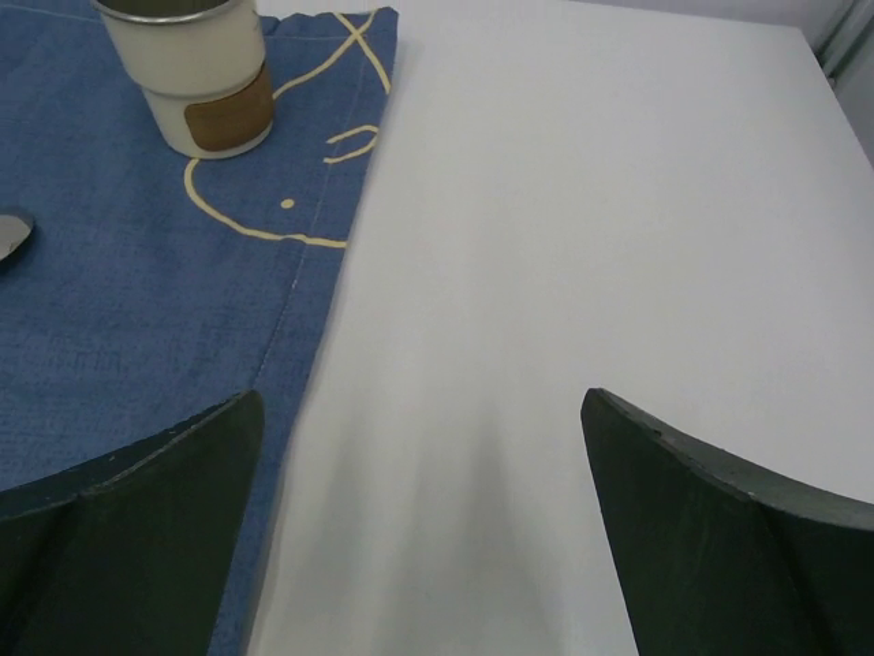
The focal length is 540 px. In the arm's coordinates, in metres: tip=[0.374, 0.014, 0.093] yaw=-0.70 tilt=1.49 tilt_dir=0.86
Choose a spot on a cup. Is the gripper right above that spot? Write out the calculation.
Cup: at (193, 53)
Spot straight below the gripper: (414, 494)
Gap right in the picture ≈ -0.110 m
Gap up in the picture ≈ 0.182 m
Picture right, in the arm's axes = (cos(yaw), sin(yaw)) = (cos(-0.70), sin(-0.70)) = (0.765, -0.644)
Picture up, in the arm's axes = (-sin(yaw), cos(yaw)) = (0.644, 0.765)
Move = gap right · picture right + gap up · picture up = -0.110 · (0.765, -0.644) + 0.182 · (0.644, 0.765) = (0.033, 0.210) m
Goal = tip + move = (0.374, 0.014) + (0.033, 0.210) = (0.407, 0.224) m
Distance to move = √(0.033² + 0.210²) = 0.213 m
Lined up (within 0.02 m)? 0.213 ≥ 0.02, so no
